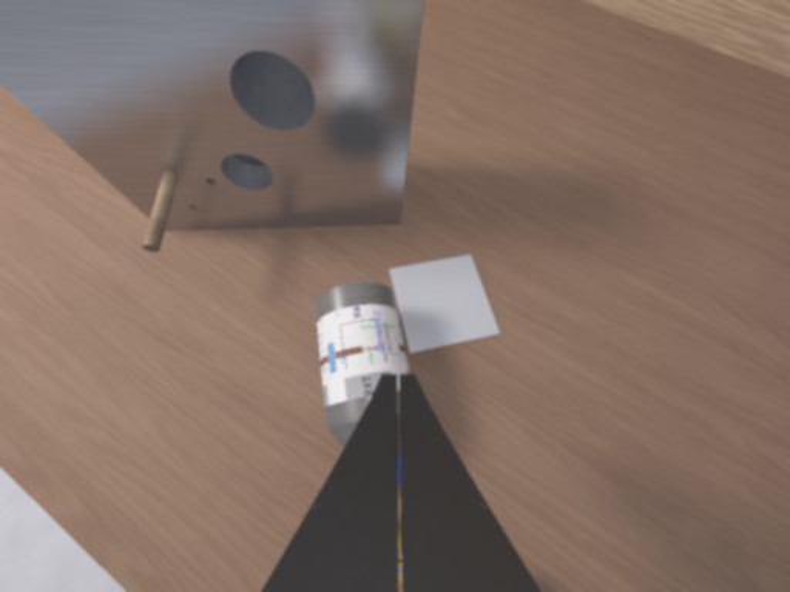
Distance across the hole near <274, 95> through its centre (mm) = 42
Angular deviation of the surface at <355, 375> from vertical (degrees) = 78
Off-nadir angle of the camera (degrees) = 23
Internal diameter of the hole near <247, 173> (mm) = 32
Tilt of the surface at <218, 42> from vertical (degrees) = 0
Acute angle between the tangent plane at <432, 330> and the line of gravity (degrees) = 90
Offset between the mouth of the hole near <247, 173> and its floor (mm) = 23
